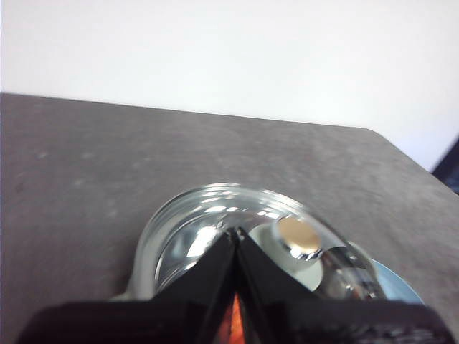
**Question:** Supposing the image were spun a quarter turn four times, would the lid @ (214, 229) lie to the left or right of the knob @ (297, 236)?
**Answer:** left

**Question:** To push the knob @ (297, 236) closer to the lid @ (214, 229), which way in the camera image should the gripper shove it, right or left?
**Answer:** left

